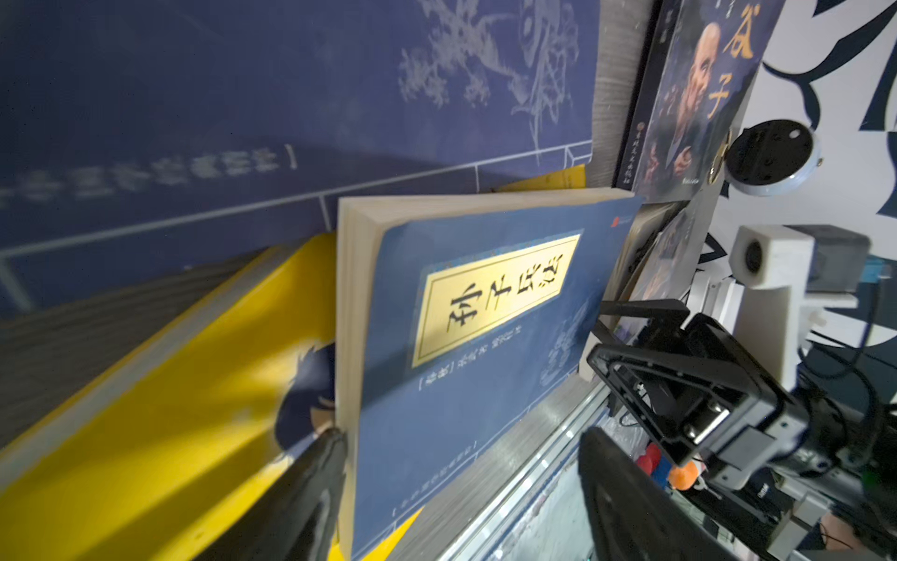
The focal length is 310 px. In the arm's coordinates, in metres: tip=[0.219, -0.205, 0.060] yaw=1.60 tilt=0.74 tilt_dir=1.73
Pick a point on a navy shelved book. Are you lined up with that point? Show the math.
Navy shelved book: pixel (471, 281)
Going straight down, the gripper lands at: (421, 413)
Gap right in the picture ≈ 0.016 m
Gap up in the picture ≈ 0.044 m
Picture right, in the arm's axes = (cos(yaw), sin(yaw)) = (cos(1.60), sin(1.60)) = (-0.029, 1.000)
Picture up, in the arm's axes = (-sin(yaw), cos(yaw)) = (-1.000, -0.029)
Move = gap right * picture right + gap up * picture up = 0.016 * (-0.029, 1.000) + 0.044 * (-1.000, -0.029) = (-0.044, 0.015) m
Goal = tip + move = (0.219, -0.205) + (-0.044, 0.015) = (0.175, -0.190) m
Distance to move = sqrt((-0.044)^2 + 0.015^2) = 0.046 m
Lined up (within 0.02 m)? 0.046 >= 0.02, so no
